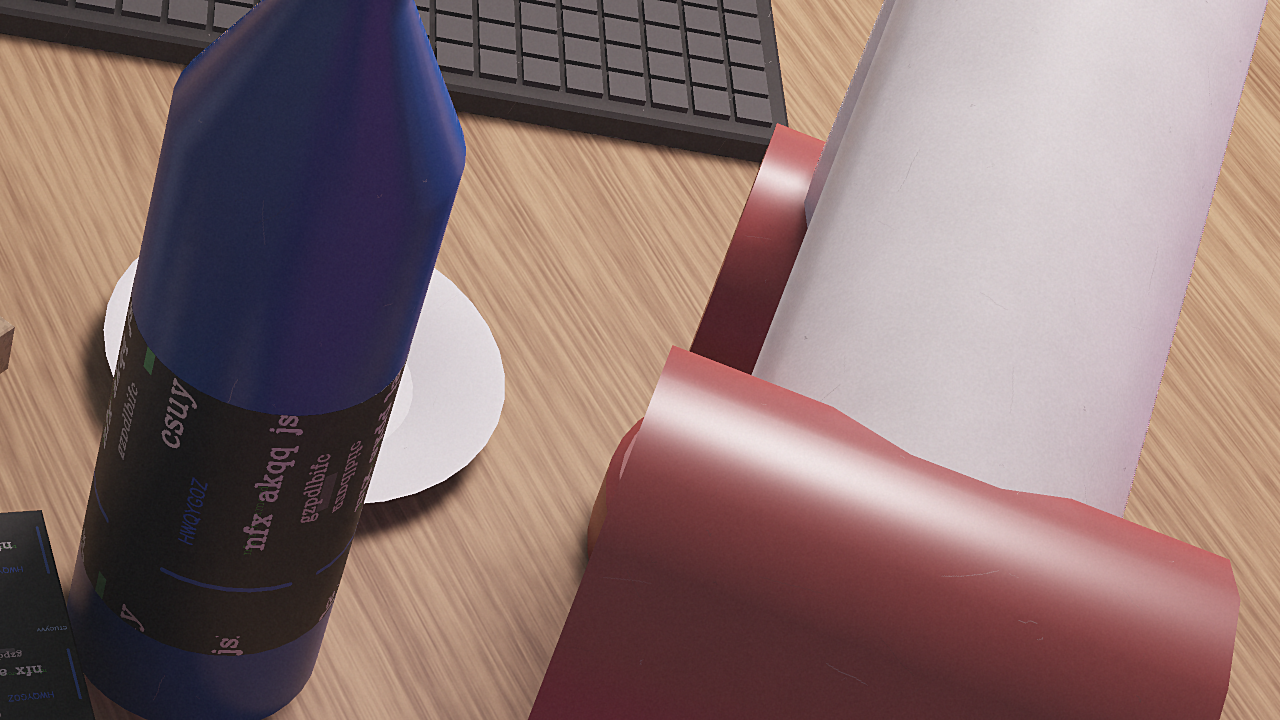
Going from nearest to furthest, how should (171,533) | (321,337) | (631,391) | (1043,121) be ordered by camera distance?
(1043,121) → (321,337) → (171,533) → (631,391)

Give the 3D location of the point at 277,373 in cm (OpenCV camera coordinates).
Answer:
(-10.8, 0.4, 88.3)

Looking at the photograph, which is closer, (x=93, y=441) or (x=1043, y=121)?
(x=1043, y=121)

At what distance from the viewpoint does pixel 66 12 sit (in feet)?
4.012

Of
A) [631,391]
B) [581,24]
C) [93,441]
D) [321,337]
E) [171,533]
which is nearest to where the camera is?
[321,337]

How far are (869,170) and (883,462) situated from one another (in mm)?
91

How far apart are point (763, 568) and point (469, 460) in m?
0.582

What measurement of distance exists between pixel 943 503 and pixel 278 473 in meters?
0.407

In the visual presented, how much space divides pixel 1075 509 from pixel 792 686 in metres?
0.076

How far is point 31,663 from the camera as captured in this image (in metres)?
0.923

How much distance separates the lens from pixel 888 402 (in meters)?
0.568

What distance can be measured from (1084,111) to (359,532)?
0.520 metres

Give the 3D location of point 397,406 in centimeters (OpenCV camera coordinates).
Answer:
(-9.2, 1.8, 112.7)

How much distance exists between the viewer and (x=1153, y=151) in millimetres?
618

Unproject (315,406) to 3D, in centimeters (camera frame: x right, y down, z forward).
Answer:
(-9.8, 1.4, 89.7)

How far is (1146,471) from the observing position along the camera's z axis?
4.005 ft

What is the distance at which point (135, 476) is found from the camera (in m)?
0.933

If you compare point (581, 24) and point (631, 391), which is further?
point (581, 24)

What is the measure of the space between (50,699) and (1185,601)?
1.545ft

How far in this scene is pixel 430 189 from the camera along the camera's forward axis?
33.82 inches

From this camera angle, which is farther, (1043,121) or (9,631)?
(9,631)

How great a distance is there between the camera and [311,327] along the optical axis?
87.1 cm

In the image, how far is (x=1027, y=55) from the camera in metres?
0.620
